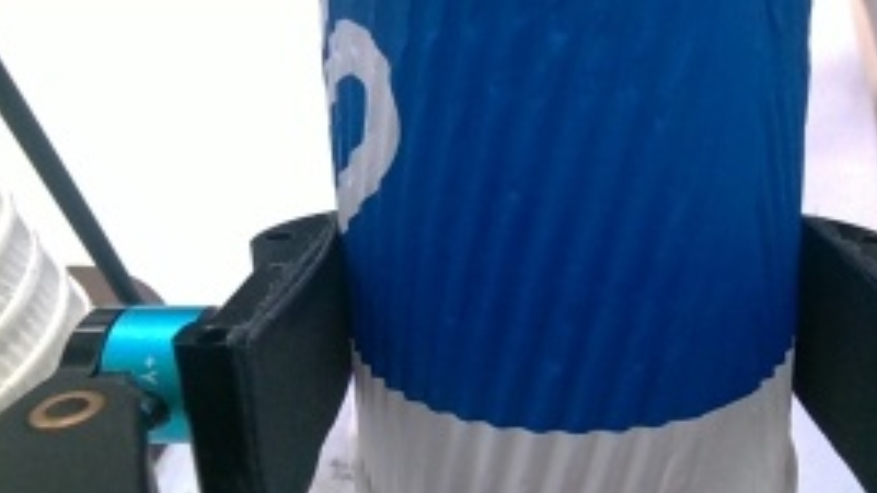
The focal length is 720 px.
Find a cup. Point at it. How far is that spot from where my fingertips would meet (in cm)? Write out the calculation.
Where the fingertips would meet: pixel (563, 303), depth ≈ 11.4 cm
Cup: pixel (563, 192), depth ≈ 7.2 cm
Forward = object depth − fingertip depth = 7.2 − 11.4 = -4.2 cm
Right of the fingertips ≈ -0.4 cm
Down from the fingertips ≈ -1.4 cm
Straight-line distance = √(forward² + right² + down²) = √((-4.2)² + (-0.4)² + (-1.4)²) = 4.4 cm
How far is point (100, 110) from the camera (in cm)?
33.3
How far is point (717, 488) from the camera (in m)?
0.08
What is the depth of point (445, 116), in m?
0.07
